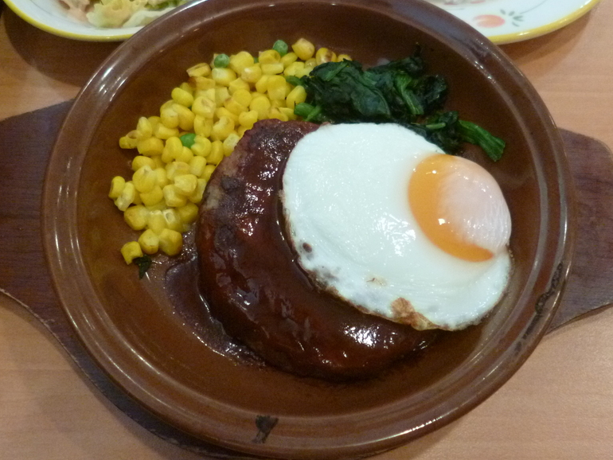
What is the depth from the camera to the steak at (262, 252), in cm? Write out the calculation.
Edges: (247, 130), (380, 371)
True size across the line of sight ≈ 12.4 cm
Size in pixels = √((380 − 247)² + (371 − 130)²) = 275 px
Focal length ≈ 550 px
Depth = focal length × true size ÷ size in pixels = 550 × 12.4 ÷ 275 = 24.8 cm
